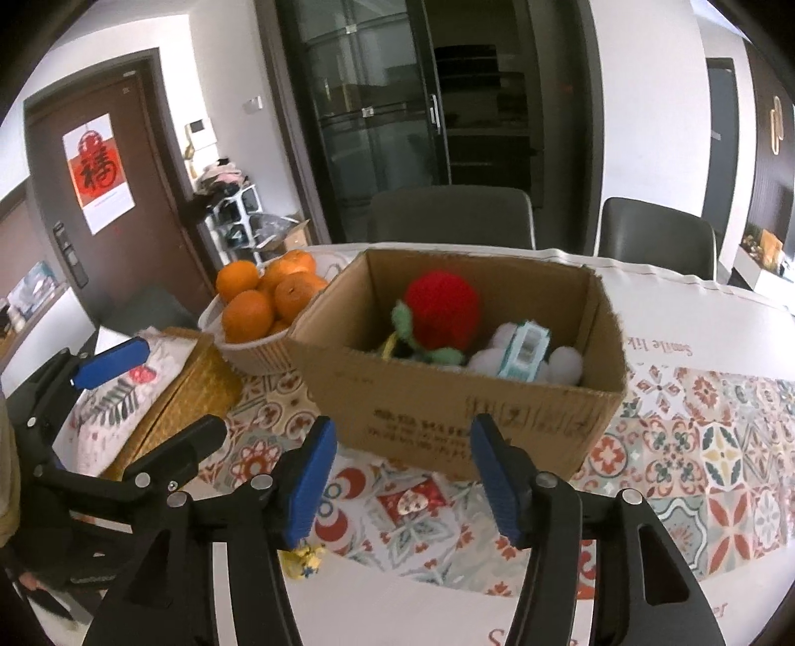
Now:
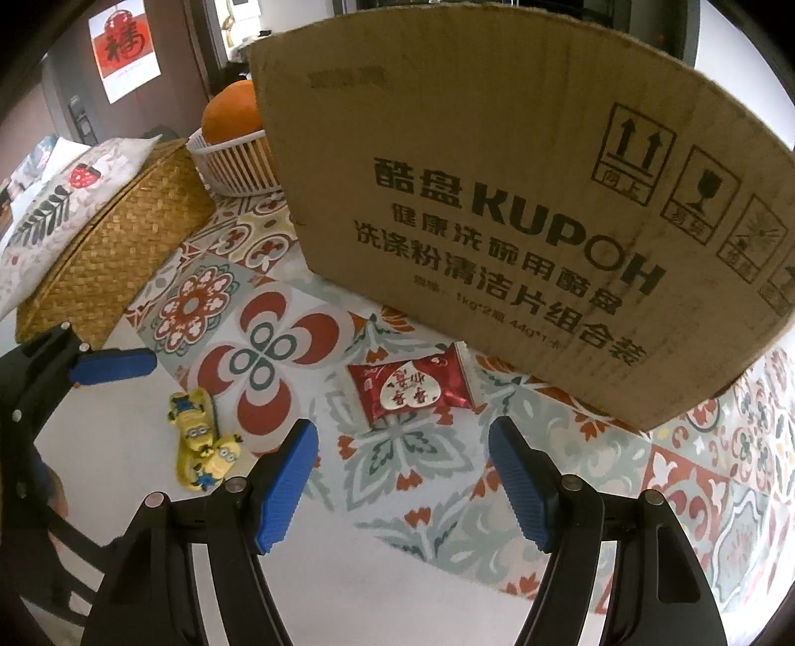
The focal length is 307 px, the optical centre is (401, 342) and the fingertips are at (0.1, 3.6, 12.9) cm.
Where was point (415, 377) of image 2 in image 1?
[413, 496]
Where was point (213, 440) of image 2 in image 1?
[309, 548]
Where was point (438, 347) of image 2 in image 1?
[422, 476]
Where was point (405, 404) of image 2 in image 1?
[411, 510]
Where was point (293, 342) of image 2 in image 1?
[339, 487]
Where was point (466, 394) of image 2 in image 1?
[442, 499]
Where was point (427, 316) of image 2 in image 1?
[412, 461]
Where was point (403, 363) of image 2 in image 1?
[406, 491]
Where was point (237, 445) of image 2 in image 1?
[323, 549]
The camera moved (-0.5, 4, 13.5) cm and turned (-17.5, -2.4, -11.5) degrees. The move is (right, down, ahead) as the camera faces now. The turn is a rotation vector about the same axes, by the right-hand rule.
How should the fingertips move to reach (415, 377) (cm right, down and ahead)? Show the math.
In image 1: (413, 496)
Lens distortion: too large to triangulate
Estimated depth: about 13.7 cm
Right of the camera = (x - centre x) * depth / focal length = (415 - 401) * 13.7 / 307 = 0.6 cm
Down from the camera = (y - centre y) * depth / focal length = (377 - 342) * 13.7 / 307 = 1.6 cm
Offset = (right, down, depth) - fingertips = (0.6, 1.6, 13.7) - (0.1, 3.6, 12.9) = (0.5, -2.0, 0.8) cm
If I closed now, would that point be between the fingertips? maybe
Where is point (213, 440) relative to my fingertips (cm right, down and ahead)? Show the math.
In image 1: (309, 548)
Lens distortion: too large to triangulate
Estimated depth: about 12.7 cm
Right of the camera: about -9.4 cm
Down from the camera: about 4.9 cm
Offset = (right, down, depth) - fingertips = (-9.4, 4.9, 12.7) - (0.1, 3.6, 12.9) = (-9.5, 1.3, -0.2) cm
If I closed now, would that point be between the fingertips? no
